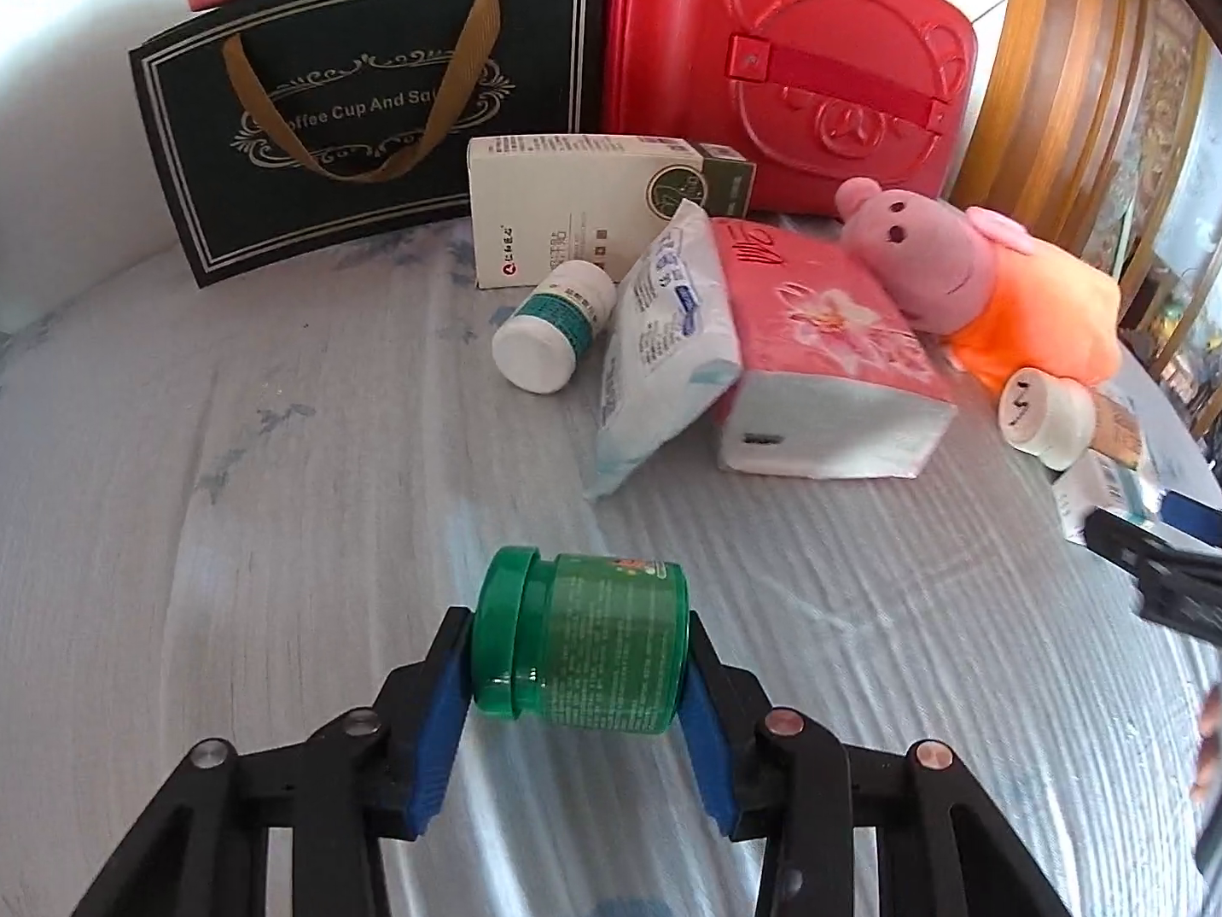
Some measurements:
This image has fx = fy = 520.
Quick check: the green jar wider than 30 millimeters?
[1] No
[2] Yes
2

The green label at x=542, y=306 and the green jar: which is further from the camera?
[1] the green label
[2] the green jar
1

